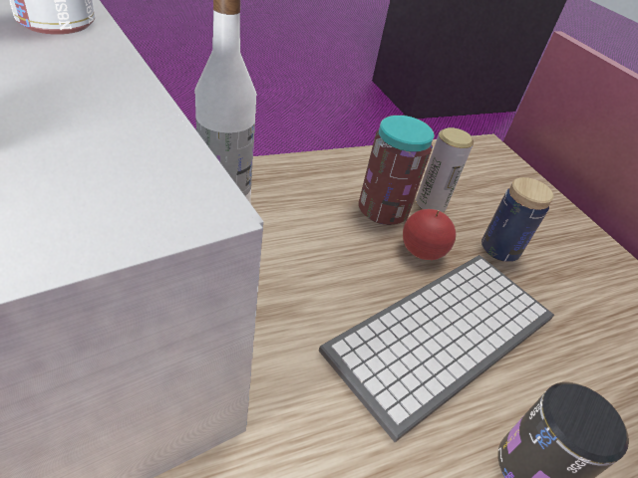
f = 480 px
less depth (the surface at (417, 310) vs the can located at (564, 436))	The can located at (564, 436).
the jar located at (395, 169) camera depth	0.67 meters.
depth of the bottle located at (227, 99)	0.57 meters.
